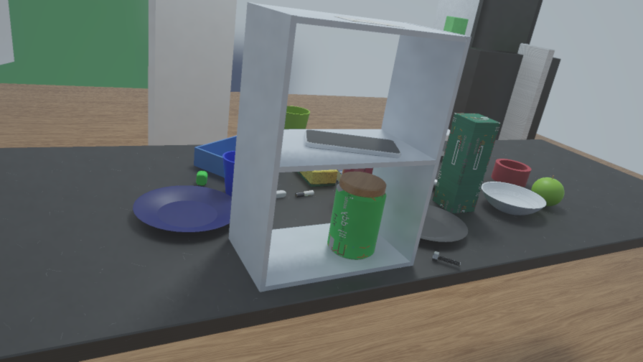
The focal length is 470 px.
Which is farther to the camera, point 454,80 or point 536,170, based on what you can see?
point 536,170

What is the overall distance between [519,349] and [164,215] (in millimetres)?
1724

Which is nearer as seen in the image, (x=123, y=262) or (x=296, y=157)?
(x=296, y=157)

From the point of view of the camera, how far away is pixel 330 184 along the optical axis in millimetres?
1105

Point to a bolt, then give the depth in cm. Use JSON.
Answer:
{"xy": [443, 258], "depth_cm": 84.5}

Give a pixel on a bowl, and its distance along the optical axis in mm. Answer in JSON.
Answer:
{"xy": [512, 198], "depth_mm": 1176}

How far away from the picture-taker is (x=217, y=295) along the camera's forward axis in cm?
67.4

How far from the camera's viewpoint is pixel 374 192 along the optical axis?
29.71 inches

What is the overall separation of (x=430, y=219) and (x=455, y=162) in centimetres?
14.1

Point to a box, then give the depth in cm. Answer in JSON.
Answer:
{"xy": [465, 161], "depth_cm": 101.3}

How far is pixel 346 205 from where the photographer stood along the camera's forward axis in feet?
2.510

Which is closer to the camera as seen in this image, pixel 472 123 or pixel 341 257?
pixel 341 257

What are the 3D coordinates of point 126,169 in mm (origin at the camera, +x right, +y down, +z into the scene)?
(-427, -26, 1030)

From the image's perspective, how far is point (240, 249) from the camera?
76.5 cm

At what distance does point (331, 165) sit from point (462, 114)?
1.606ft

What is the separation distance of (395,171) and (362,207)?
0.127m

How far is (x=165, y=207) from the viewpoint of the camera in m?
0.886

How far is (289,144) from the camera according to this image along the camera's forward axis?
716 mm

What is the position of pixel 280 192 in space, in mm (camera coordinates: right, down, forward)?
(-88, 24, 1003)

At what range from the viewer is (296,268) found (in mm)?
753
